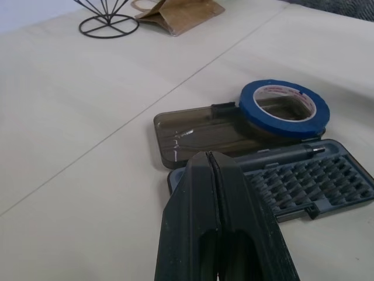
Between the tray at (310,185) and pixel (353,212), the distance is 1.9 inches.
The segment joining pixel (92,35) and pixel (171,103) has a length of 11.1 inches.
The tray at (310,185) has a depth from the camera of 9.0 inches.
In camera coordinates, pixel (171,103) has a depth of 13.1 inches.
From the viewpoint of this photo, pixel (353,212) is 8.7 inches away.
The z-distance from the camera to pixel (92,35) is 18.8 inches.
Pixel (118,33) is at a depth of 19.3 inches.
